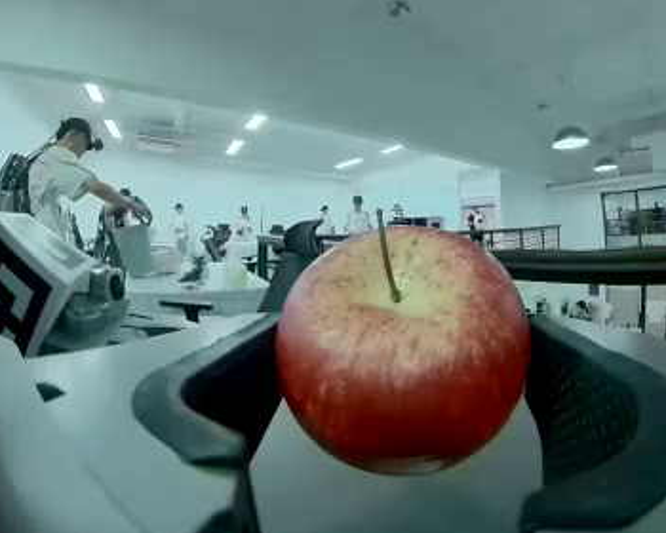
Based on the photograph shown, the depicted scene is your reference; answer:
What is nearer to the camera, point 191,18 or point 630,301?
point 191,18

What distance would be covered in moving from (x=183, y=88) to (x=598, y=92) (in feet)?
18.890

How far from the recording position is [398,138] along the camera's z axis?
10.304 feet

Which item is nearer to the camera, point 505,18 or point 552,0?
point 552,0

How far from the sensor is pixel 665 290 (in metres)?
4.068

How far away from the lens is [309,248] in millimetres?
1293

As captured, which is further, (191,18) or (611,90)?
(611,90)

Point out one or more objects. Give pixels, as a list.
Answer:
- stem (391, 271)

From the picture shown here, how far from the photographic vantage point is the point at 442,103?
127.51 inches

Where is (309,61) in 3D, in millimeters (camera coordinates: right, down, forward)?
(-344, -2017, 2468)

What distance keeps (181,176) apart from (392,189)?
4.768m

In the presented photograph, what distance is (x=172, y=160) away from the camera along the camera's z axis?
604.6 centimetres

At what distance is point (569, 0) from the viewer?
1.454m

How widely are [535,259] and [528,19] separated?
11.332ft

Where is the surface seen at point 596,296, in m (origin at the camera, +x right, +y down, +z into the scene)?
(6.480, 1.246, 5.615)

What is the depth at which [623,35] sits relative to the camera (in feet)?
5.029

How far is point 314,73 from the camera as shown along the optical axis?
8.306 ft

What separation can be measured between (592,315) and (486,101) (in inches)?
225.25
